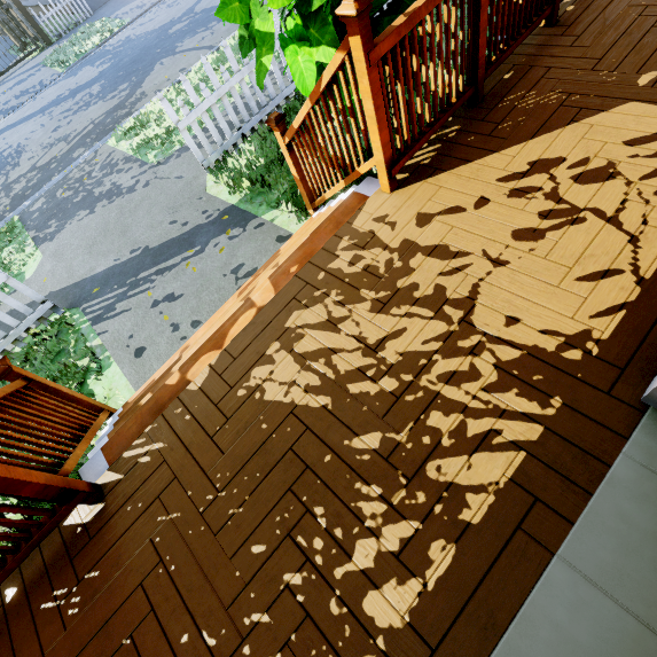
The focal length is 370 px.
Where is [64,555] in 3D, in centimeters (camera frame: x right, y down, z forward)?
(-151, 129, 204)

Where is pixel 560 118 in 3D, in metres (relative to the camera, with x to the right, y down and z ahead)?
(1.62, -1.47, 2.63)

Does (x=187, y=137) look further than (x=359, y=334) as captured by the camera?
Yes

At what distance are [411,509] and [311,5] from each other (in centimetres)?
295

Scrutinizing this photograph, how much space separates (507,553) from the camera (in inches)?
59.2

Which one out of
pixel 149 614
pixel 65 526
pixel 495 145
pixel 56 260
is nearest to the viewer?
pixel 149 614

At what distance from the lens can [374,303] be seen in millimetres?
2298

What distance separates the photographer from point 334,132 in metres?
2.71

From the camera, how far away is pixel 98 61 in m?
11.1

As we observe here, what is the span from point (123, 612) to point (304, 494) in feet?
3.53

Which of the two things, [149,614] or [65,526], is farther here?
[65,526]

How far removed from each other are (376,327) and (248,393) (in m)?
0.88

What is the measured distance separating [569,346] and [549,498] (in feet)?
2.37

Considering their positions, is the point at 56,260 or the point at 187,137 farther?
the point at 56,260

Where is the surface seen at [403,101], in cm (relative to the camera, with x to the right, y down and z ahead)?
(48, -147, 239)

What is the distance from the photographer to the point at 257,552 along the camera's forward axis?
5.79ft

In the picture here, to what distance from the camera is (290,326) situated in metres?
2.40

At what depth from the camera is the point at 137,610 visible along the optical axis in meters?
1.78

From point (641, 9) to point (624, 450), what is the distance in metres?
3.53

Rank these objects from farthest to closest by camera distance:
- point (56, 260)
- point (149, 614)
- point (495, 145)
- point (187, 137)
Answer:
point (56, 260), point (187, 137), point (495, 145), point (149, 614)

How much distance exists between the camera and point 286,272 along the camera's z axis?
2716 mm

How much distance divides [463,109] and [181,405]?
3114 millimetres

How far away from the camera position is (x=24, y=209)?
7.16 meters
